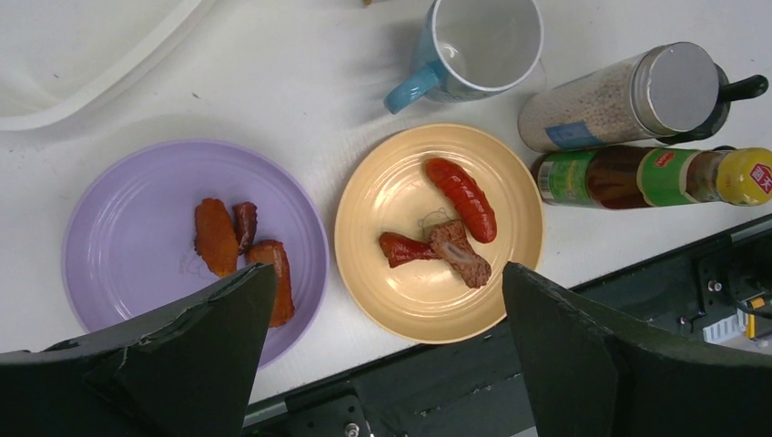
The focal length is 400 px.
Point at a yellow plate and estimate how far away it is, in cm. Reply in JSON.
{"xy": [416, 299], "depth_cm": 37.2}
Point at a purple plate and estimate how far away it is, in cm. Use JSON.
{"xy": [132, 264], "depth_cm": 31.9}
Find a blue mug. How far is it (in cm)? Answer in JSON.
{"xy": [478, 47], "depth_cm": 33.4}
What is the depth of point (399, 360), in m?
0.390
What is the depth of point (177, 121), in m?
0.323
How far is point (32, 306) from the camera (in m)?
0.312
